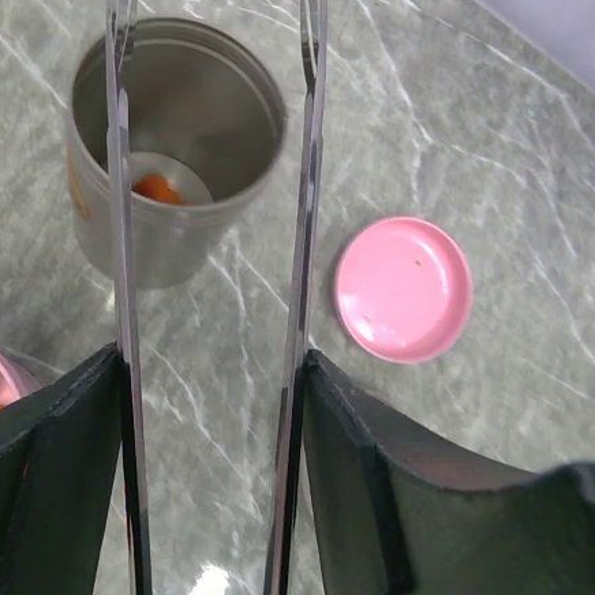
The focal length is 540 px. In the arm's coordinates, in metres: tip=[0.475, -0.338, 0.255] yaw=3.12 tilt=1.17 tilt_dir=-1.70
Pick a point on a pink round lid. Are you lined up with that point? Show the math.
Pink round lid: at (403, 280)
Going straight down, the gripper lands at: (141, 408)
Error right in the picture ≈ 0.203 m
Error up in the picture ≈ 0.107 m
Picture right, in the arm's axes = (cos(yaw), sin(yaw)) = (cos(3.12), sin(3.12)) = (-1.000, 0.022)
Picture up, in the arm's axes = (-sin(yaw), cos(yaw)) = (-0.022, -1.000)
Move = error right × picture right + error up × picture up = 0.203 × (-1.000, 0.022) + 0.107 × (-0.022, -1.000) = (-0.205, -0.103) m
New position = tip + move = (0.475, -0.338) + (-0.205, -0.103) = (0.270, -0.441) m
Distance to move = √((-0.205)² + (-0.103)²) = 0.229 m
Lined up (within 0.02 m)? 0.229 ≥ 0.02, so no
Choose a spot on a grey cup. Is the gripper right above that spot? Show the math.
Grey cup: at (205, 105)
Going straight down, the gripper lands at: (141, 408)
Error right in the picture ≈ 0.015 m
Error up in the picture ≈ 0.163 m
Picture right, in the arm's axes = (cos(yaw), sin(yaw)) = (cos(3.12), sin(3.12)) = (-1.000, 0.022)
Picture up, in the arm's axes = (-sin(yaw), cos(yaw)) = (-0.022, -1.000)
Move = error right × picture right + error up × picture up = 0.015 × (-1.000, 0.022) + 0.163 × (-0.022, -1.000) = (-0.019, -0.163) m
New position = tip + move = (0.475, -0.338) + (-0.019, -0.163) = (0.456, -0.501) m
Distance to move = √((-0.019)² + (-0.163)²) = 0.164 m
Lined up (within 0.02 m)? 0.164 ≥ 0.02, so no
